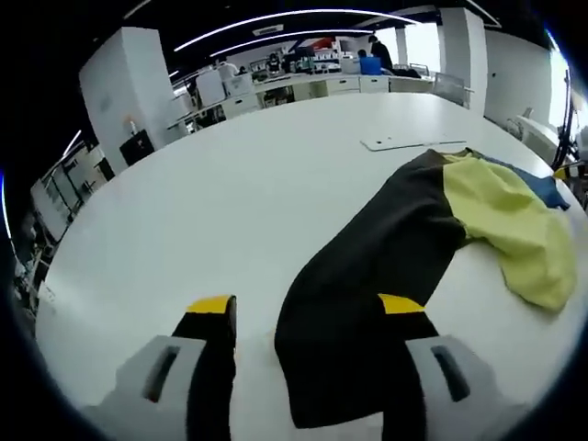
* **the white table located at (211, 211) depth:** 0.276 m
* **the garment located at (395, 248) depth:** 0.171 m
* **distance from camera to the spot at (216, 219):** 0.261 m
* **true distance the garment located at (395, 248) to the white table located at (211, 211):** 0.256 m
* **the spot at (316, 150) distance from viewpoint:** 0.362 m
